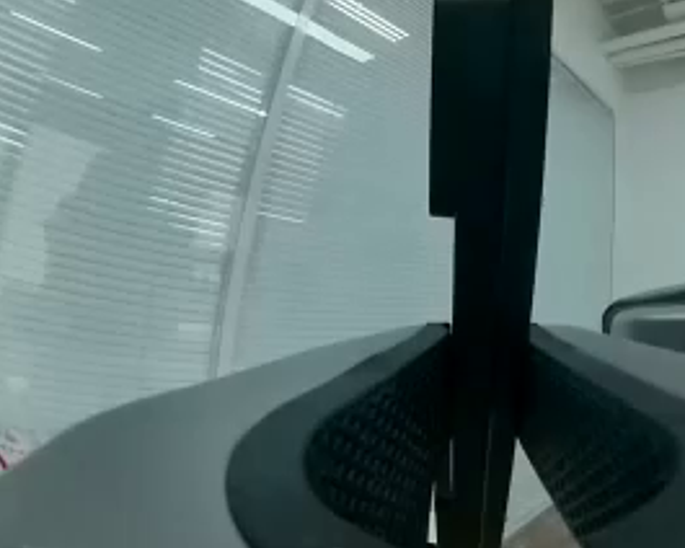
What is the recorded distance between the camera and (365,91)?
104.8 cm

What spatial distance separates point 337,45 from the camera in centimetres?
97.9

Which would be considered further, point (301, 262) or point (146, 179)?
point (301, 262)

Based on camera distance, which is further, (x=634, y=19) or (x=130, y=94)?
(x=634, y=19)

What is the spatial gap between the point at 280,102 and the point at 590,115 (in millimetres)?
1873

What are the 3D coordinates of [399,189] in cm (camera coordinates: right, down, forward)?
(16.3, -24.5, 114.9)

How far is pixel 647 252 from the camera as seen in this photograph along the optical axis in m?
1.90

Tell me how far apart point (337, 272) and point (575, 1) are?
2.14 meters

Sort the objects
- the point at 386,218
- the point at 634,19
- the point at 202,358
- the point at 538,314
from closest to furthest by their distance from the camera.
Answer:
the point at 202,358
the point at 386,218
the point at 538,314
the point at 634,19

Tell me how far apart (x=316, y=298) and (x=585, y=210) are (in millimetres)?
1550

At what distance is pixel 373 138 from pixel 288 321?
0.54 metres

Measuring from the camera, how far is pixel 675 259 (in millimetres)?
1769

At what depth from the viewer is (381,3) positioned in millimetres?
1023

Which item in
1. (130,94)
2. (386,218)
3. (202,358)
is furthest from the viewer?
(386,218)

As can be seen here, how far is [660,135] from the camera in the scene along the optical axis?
183.9 cm

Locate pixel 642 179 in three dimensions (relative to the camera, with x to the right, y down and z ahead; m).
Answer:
(1.860, -0.489, 1.934)

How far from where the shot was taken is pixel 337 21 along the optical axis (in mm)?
964

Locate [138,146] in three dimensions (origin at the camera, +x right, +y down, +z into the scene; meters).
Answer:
(-0.437, -0.236, 0.796)

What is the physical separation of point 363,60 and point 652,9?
7.919 ft

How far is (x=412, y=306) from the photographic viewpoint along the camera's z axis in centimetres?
122.0

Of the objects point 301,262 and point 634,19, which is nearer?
point 301,262

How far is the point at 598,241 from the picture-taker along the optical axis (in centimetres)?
188.3

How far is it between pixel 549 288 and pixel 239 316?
1297mm
